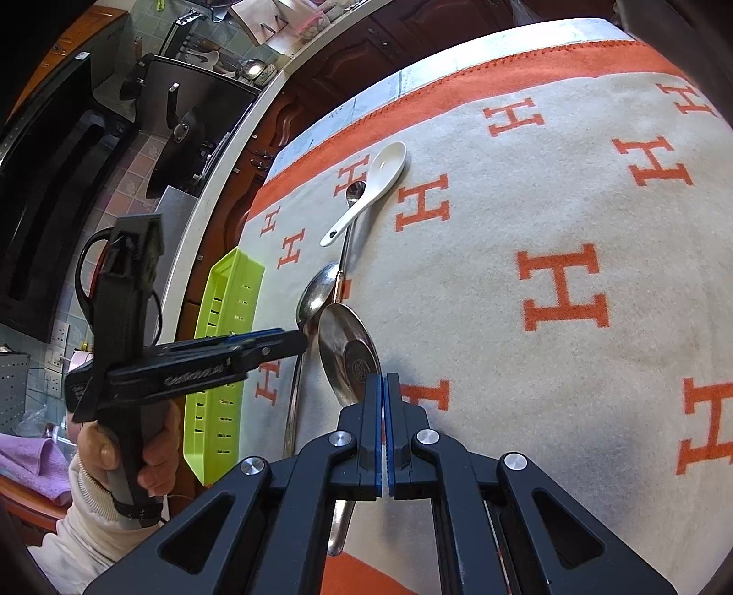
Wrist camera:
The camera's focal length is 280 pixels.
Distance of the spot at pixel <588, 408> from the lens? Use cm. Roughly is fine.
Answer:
10 cm from the camera.
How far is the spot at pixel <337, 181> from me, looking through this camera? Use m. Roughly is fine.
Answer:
I'd estimate 0.29 m.
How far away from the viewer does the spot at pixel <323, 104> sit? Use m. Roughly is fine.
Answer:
Roughly 0.79 m from the viewpoint.
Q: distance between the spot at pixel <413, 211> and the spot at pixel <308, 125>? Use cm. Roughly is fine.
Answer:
Looks like 80 cm.
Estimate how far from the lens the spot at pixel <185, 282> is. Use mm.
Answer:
Somewhere near 448 mm.
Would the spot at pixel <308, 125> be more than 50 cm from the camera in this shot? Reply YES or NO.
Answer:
YES
